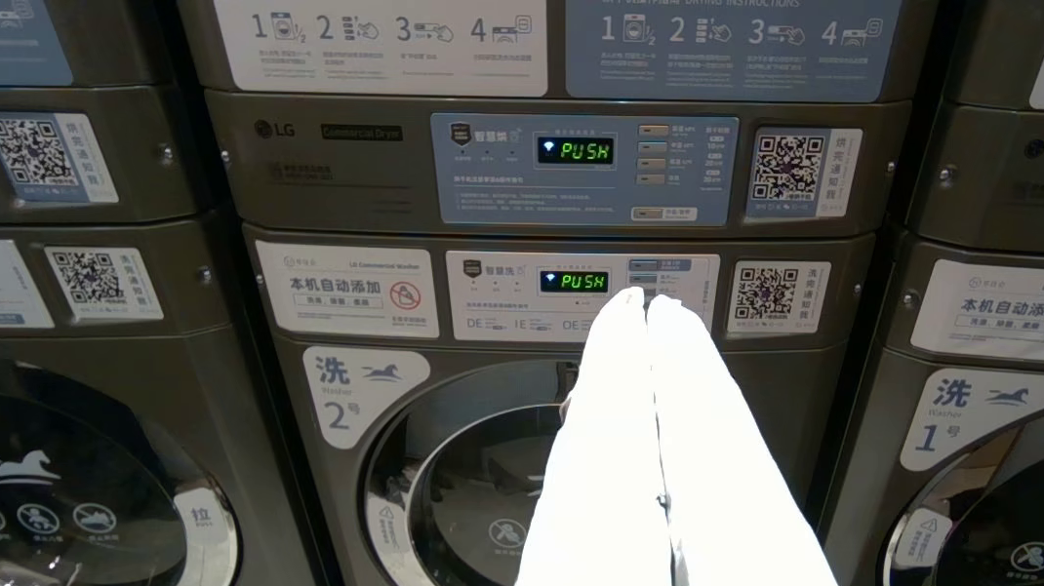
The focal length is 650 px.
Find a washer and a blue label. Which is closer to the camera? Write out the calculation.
Washer: at (1018, 527), depth ~ 82.8 cm
Blue label: at (679, 50), depth ~ 55.0 cm
Comparison: 55.0 < 82.8
Closer to the camera: blue label
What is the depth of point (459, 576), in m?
0.928
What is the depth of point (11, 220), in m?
0.643
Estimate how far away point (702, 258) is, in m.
0.655
